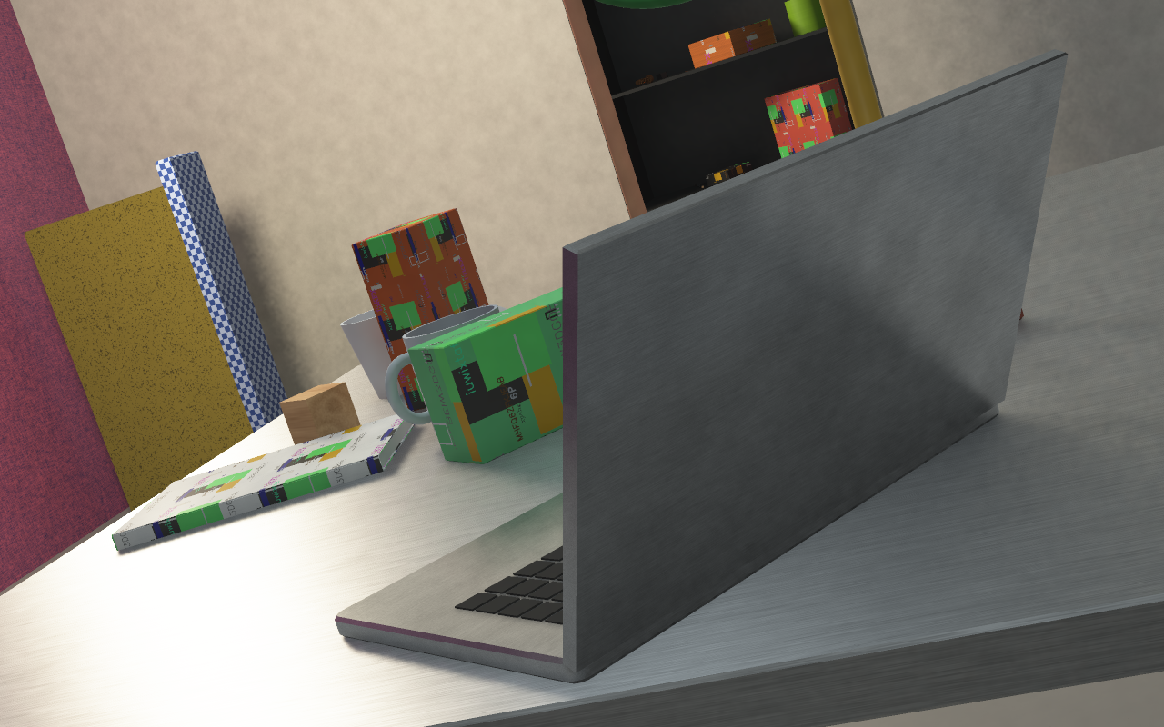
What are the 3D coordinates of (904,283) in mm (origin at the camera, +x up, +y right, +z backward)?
(37, 148, -668)

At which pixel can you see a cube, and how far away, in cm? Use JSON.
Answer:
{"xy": [319, 412], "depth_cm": 134.0}

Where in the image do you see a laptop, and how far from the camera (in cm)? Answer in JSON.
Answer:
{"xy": [753, 378], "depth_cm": 61.2}

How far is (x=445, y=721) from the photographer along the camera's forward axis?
619 mm

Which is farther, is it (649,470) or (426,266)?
(426,266)

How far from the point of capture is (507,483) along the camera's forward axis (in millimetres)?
988

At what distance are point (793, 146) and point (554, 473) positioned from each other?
2.51 metres

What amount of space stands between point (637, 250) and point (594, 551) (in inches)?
5.06

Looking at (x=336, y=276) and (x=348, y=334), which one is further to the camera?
(x=336, y=276)

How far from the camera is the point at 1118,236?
1.14 m

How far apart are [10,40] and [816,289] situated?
491.1cm

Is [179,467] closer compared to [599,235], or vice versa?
[599,235]

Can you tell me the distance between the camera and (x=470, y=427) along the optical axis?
105.8 centimetres

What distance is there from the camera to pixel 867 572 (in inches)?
24.93

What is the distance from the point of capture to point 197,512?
1164 millimetres

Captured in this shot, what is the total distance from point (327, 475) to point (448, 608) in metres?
0.45

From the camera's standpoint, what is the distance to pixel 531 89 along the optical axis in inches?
184.82

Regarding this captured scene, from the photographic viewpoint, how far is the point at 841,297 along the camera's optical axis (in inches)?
25.04

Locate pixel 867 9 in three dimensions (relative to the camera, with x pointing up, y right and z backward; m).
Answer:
(1.072, 0.865, -4.411)
